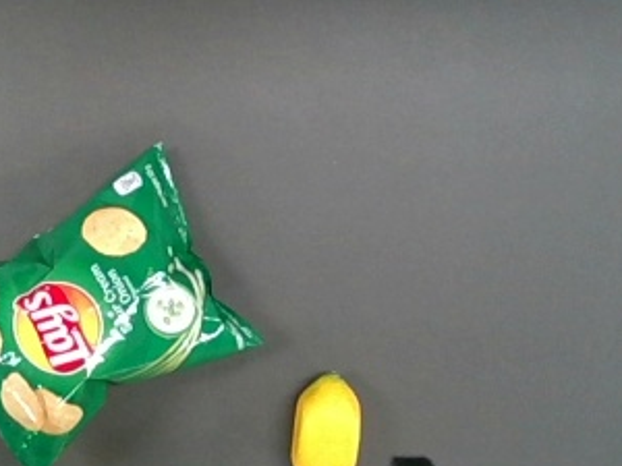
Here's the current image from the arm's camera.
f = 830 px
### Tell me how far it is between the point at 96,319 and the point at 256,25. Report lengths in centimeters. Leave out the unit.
23.5

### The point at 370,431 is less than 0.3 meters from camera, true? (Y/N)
N

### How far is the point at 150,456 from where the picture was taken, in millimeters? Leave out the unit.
614

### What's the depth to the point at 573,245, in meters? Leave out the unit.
0.628

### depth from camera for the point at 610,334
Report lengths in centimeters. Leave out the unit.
64.2

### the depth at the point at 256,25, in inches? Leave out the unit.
22.8

